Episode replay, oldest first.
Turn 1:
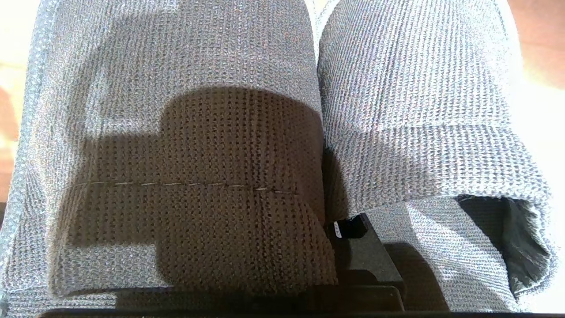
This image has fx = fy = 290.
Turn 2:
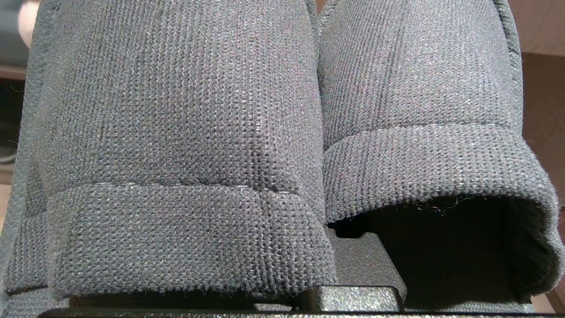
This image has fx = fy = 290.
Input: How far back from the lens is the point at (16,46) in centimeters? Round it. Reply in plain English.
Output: The estimated depth of the point at (16,46) from the camera is 63 cm.
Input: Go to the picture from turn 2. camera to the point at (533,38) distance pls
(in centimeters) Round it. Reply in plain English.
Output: Seen from the camera, the point at (533,38) lies at a depth of 50 cm.
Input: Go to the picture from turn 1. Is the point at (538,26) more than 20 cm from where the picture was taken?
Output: yes
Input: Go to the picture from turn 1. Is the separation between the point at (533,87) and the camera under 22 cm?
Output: no
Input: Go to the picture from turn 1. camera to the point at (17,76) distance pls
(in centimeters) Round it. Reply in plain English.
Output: Relative to the camera, the point at (17,76) sits at a depth of 49 cm.
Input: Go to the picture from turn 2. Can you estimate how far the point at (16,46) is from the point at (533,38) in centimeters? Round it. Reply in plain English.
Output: A string stretched from the point at (533,38) to the point at (16,46) would measure 105 cm.
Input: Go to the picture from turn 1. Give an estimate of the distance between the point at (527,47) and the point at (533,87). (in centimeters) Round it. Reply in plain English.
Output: The straight-line distance between the point at (527,47) and the point at (533,87) is 7 cm.
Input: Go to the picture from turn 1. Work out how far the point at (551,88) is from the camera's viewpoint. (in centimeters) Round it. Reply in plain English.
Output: The point at (551,88) is at a depth of 51 cm.
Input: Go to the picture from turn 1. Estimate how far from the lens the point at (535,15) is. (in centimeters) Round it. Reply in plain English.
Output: The depth of the point at (535,15) is 49 cm.
